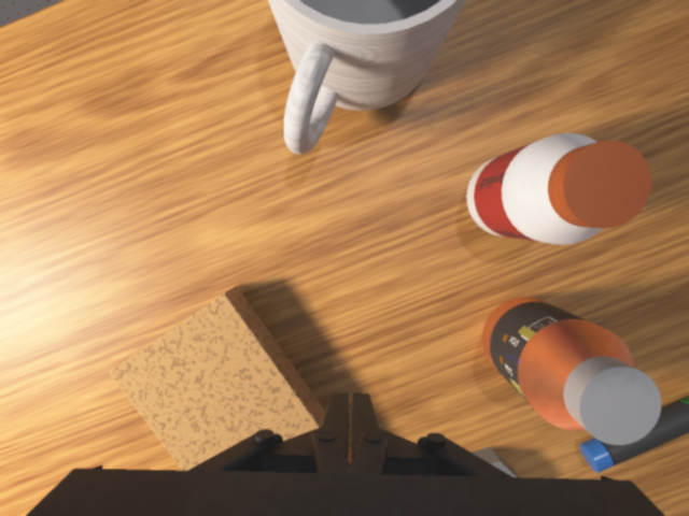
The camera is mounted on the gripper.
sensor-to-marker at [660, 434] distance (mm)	257
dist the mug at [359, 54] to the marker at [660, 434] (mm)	255
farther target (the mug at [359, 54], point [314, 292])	point [314, 292]
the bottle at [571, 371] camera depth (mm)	186
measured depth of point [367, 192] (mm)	263
